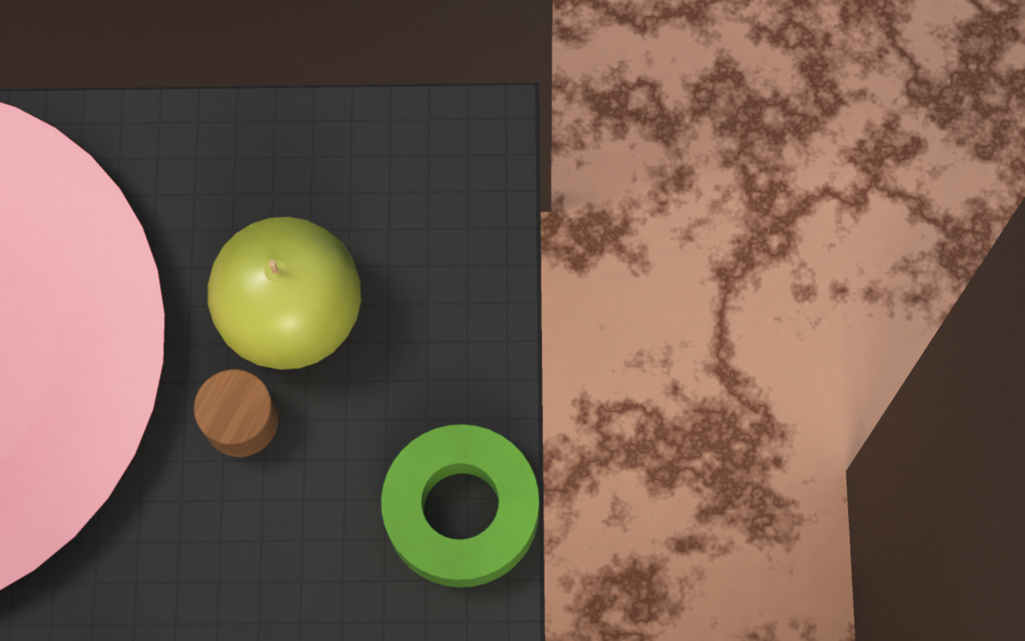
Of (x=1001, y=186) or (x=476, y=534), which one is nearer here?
(x=476, y=534)

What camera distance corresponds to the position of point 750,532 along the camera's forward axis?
168.4 centimetres

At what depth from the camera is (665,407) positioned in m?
1.718

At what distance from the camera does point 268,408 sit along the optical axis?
82.2 centimetres

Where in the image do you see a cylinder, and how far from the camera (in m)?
(236, 413), 0.822 m

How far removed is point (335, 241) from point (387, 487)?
0.104 metres

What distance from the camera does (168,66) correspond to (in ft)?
4.820

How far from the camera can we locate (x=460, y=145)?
882 mm

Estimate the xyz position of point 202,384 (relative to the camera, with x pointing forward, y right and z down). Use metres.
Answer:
(0.826, -0.129, 0.027)

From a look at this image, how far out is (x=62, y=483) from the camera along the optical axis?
82.6 centimetres

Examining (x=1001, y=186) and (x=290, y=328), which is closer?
(x=290, y=328)

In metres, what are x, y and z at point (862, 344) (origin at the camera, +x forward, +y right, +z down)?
(1.731, 0.306, 0.021)

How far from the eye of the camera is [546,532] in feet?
5.535

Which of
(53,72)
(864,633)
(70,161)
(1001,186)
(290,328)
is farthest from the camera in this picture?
(1001,186)

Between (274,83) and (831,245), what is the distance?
1.778 ft

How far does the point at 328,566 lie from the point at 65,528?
0.109 meters

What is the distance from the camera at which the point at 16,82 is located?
4.911 feet

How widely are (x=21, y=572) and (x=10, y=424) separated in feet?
0.225
